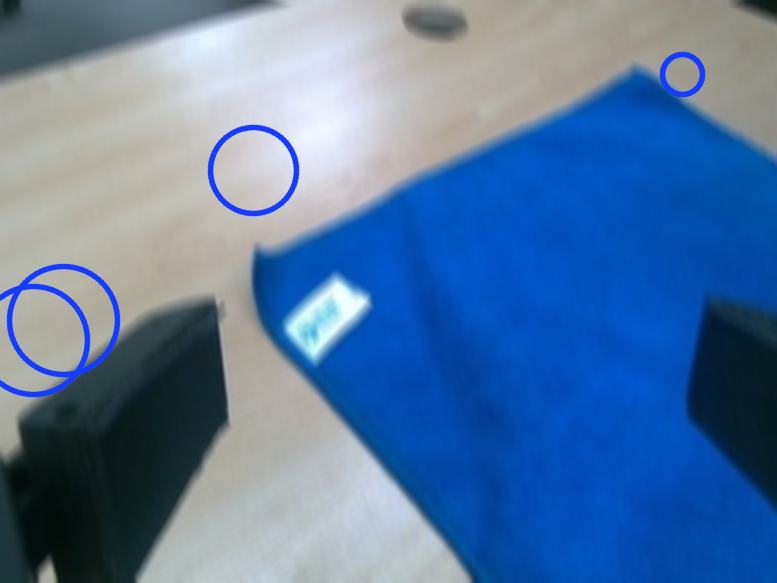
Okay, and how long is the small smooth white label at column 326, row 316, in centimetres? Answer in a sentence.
Based on the photo, the length of the small smooth white label at column 326, row 316 is estimated at 3.6 centimeters.

